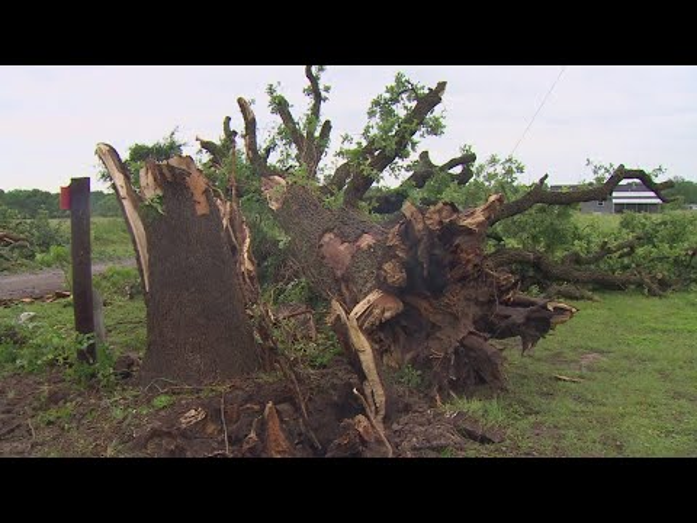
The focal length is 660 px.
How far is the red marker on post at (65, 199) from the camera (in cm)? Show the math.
Edges: (65, 186), (65, 210)
Physical size ≈ 19.9 cm
Size in the image = 210 − 186 = 24 px
Depth = focal length × physical size / size in the image = 660 × 19.9 / 24 = 547.2 cm
